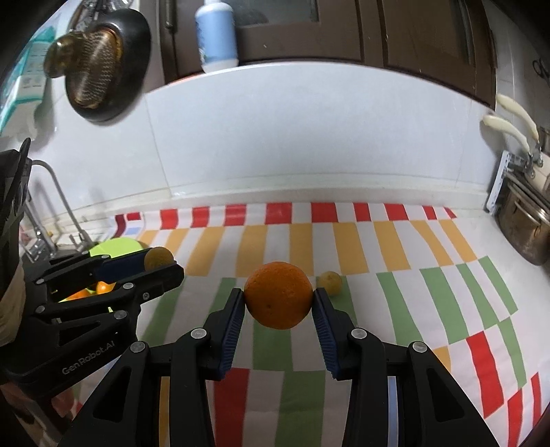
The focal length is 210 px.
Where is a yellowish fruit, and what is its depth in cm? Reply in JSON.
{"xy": [331, 281], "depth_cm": 21.3}
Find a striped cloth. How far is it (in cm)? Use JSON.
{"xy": [415, 280], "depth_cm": 22.8}
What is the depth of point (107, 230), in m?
0.380
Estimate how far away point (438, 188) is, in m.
0.324
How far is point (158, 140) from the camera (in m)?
0.294
